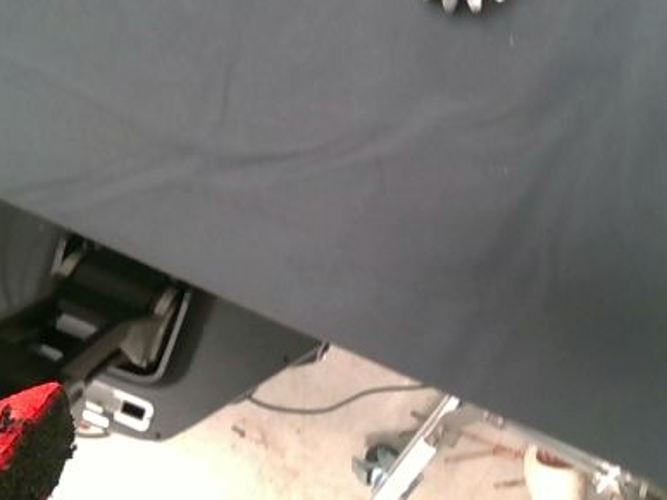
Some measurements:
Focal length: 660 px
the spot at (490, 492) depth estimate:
152 centimeters
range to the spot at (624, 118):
28 centimeters
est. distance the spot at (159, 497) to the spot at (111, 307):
91 centimeters
